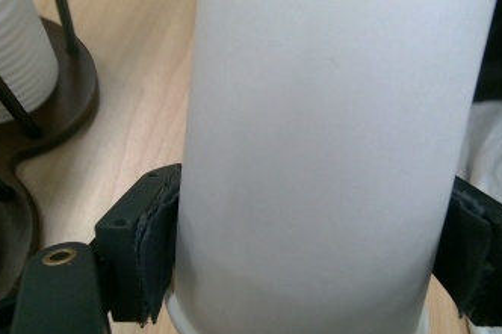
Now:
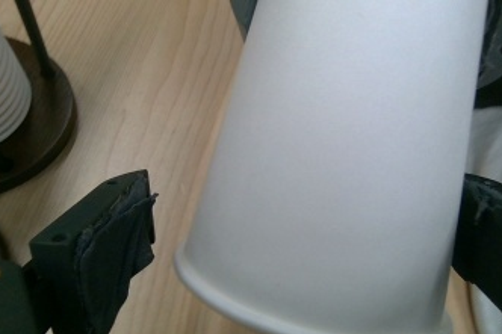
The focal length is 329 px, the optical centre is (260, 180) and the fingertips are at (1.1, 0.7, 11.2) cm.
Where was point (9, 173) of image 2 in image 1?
[39, 139]
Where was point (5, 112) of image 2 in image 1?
[37, 83]
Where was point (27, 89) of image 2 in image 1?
[55, 64]
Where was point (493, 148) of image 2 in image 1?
[488, 140]
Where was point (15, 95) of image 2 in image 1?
[46, 68]
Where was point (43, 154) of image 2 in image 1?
[68, 125]
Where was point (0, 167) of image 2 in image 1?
[31, 133]
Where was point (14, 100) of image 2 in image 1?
[45, 72]
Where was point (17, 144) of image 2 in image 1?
[45, 114]
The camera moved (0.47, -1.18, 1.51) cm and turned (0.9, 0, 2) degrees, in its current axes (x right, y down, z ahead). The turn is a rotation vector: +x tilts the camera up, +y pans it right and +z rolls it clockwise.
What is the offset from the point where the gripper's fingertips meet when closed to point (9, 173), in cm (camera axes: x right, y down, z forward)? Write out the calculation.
Match in image 1: (39, 139)
Lens distortion: small
With the camera's turn undone = (39, 139) rotated by (-0.9, 0, -2) degrees = (38, 152)
Disparity in x = 38 - 9 = 29 px
Pixels from centre = 38 - 260 = -222 px
Depth = (focal length * move right - pixels from centre * move ahead) / disparity = (329 * 0.47 - (-222) * 1.51) / 29 = (154.63 - (-335.22)) / 29 = 489.85 / 29 = 16.9 cm
Right of the camera = (x - centre x) * depth / focal length = (9 - 260) * 16.9 / 329 = -12.9 cm
Down from the camera = (y - centre y) * depth / focal length = (173 - 180) * 16.9 / 329 = -0.4 cm
Offset = (right, down, depth) - fingertips = (-12.9, -0.4, 16.9) - (1.1, 0.7, 11.2) = (-14.0, -1.1, 5.7) cm
Between the fingers? no
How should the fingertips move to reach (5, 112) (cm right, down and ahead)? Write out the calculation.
Match in image 1: (37, 83)
Lens distortion: small
With the camera's turn undone = (37, 83) rotated by (-0.9, 0, -2) degrees = (35, 96)
Disparity in x = 35 - 5 = 30 px
Pixels from centre = 35 - 260 = -225 px
Depth = (focal length * move right - pixels from centre * move ahead) / disparity = (329 * 0.47 - (-225) * 1.51) / 30 = (154.63 - (-339.75)) / 30 = 494.38 / 30 = 16.5 cm
Right of the camera: about -13.0 cm
Down from the camera: about -3.5 cm
Offset = (right, down, depth) - fingertips = (-13.0, -3.5, 16.5) - (1.1, 0.7, 11.2) = (-14.1, -4.2, 5.3) cm
Between the fingers? no
